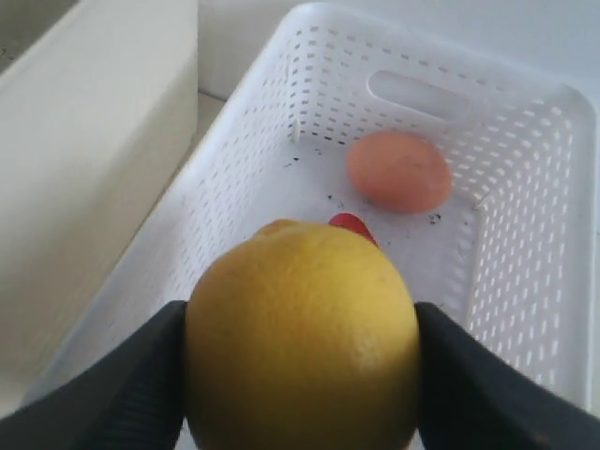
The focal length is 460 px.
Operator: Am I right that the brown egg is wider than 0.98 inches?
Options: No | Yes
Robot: Yes
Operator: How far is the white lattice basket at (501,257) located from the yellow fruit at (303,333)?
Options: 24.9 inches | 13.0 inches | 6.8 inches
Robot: 6.8 inches
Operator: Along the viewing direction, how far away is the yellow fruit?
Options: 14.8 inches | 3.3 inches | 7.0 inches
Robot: 3.3 inches
